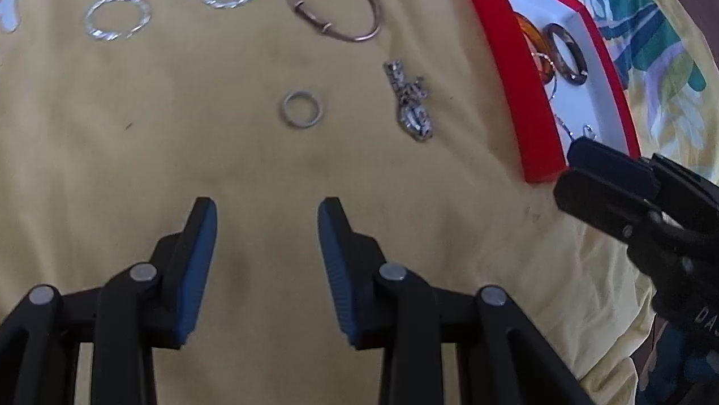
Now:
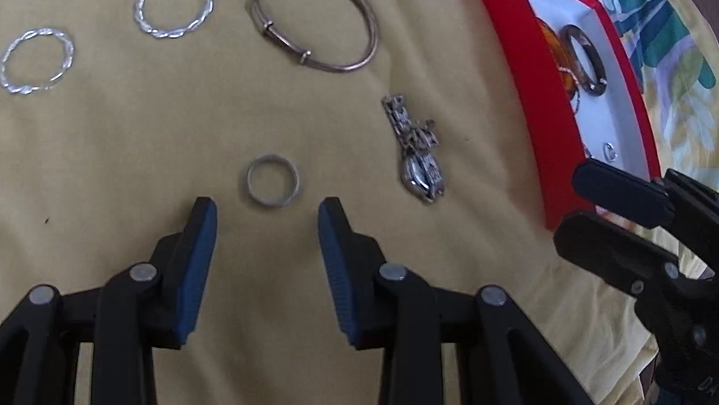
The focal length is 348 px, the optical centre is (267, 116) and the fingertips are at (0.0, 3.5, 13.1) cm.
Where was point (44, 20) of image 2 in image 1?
out of view
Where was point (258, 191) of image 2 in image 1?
[292, 114]
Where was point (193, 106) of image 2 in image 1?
[244, 56]
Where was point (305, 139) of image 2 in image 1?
[326, 85]
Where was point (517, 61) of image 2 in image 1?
[497, 46]
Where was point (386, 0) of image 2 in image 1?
out of view
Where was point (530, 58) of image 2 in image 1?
[508, 44]
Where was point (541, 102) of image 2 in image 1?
[518, 79]
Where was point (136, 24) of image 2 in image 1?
out of view
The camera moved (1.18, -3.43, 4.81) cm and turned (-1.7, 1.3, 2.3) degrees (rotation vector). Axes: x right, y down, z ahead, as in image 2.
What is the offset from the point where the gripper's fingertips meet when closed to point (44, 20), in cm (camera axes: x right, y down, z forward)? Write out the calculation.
Same point in image 1: out of view, so can't triangulate
Depth by eye ≈ 14.1 cm
Right of the camera ≈ -11.0 cm
Down from the camera ≈ -4.7 cm
Offset = (right, down, depth) - fingertips = (-11.0, -4.7, 14.1) - (0.0, 3.5, 13.1) = (-11.0, -8.2, 1.0) cm
Is that point where the fingertips would close? no
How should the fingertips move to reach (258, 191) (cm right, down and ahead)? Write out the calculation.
Same point in image 1: (292, 114)
Lens distortion: small
With the camera's turn undone = (292, 114) rotated by (1.7, -1.3, -2.3) degrees = (284, 103)
Disparity in y = 103 - 191 = -88 px
Pixels from centre = 103 - 116 = -13 px
Depth = (focal length · move down - pixels from centre · move ahead) / disparity = (348 · (-3.43) - (-13) · 4.81) / (-88) = (-1193.64 - (-62.53)) / (-88) = -1131.11 / (-88) = 12.9 cm
Right of the camera = (x - centre x) · depth / focal length = (258 - 267) · 12.9 / 348 = -0.3 cm
Down from the camera = (y - centre y) · depth / focal length = (191 - 116) · 12.9 / 348 = 2.8 cm
Offset = (right, down, depth) - fingertips = (-0.3, 2.8, 12.9) - (0.0, 3.5, 13.1) = (-0.3, -0.7, -0.2) cm
Is that point where the fingertips would close? yes
